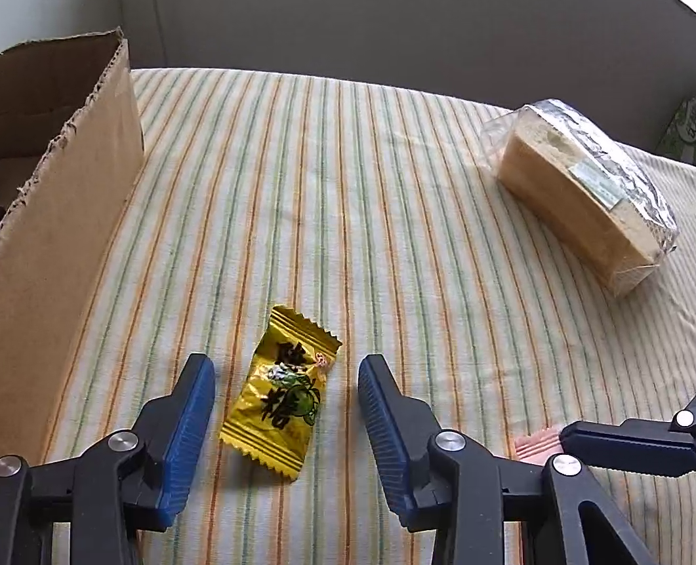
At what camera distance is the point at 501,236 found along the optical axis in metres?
0.181

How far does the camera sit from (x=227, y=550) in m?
0.089

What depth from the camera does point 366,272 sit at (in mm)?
155

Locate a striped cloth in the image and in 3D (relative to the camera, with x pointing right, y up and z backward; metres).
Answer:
[360,192], at (0.006, 0.041, -0.181)

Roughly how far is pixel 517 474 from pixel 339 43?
629 mm

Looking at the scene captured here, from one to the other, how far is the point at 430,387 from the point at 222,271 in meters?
0.085

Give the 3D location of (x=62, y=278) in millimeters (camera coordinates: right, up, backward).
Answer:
(-82, 0, -95)

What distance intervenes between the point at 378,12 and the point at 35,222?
60.0 centimetres

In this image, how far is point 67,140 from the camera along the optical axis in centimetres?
8.3

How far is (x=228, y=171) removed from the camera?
0.173m

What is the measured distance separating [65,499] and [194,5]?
64.9cm

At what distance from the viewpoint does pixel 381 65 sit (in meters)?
0.582

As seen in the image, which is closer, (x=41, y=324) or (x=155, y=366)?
(x=41, y=324)

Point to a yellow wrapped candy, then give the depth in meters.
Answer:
(283, 390), 0.108 meters

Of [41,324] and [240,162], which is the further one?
[240,162]

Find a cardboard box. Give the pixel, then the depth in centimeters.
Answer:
(52,245), 8.6 centimeters

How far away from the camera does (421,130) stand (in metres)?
0.221

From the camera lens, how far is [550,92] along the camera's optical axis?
0.612 metres

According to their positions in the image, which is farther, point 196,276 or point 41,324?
point 196,276

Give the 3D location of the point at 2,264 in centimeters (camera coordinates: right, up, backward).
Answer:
(-7.2, 0.3, -6.1)
